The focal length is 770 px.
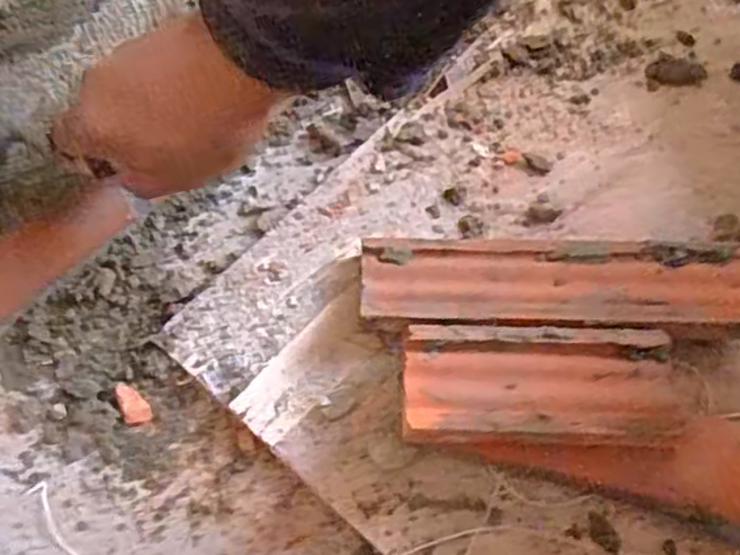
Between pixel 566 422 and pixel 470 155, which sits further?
pixel 470 155

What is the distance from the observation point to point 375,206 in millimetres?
504

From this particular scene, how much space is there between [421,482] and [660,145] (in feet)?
0.93

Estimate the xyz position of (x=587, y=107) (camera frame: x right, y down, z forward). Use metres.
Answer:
(0.153, -0.120, 0.536)

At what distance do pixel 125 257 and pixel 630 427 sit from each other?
32.7 cm

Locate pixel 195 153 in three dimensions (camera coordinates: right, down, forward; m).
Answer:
(-0.082, -0.059, 0.364)

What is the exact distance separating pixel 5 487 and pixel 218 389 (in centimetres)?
13.0

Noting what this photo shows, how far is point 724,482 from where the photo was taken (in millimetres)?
411

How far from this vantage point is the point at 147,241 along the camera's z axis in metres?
0.51

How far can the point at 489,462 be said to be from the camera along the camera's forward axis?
1.400 ft

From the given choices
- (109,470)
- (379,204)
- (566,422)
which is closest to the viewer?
(566,422)

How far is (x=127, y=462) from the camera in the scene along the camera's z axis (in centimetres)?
44.9

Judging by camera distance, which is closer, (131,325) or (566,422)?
(566,422)

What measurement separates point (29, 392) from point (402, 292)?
0.23 m

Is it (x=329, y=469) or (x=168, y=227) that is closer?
(x=329, y=469)

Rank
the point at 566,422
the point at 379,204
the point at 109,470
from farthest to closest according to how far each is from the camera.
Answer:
the point at 379,204 > the point at 109,470 > the point at 566,422

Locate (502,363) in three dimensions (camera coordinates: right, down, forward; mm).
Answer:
(72, 47, 419)

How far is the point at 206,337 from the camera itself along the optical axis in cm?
46.8

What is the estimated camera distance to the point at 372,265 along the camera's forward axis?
46.3cm

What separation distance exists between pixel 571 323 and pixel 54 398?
30.8cm

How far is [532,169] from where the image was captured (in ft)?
1.69

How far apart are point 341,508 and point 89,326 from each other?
196 mm

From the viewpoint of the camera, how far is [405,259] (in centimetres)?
46.7
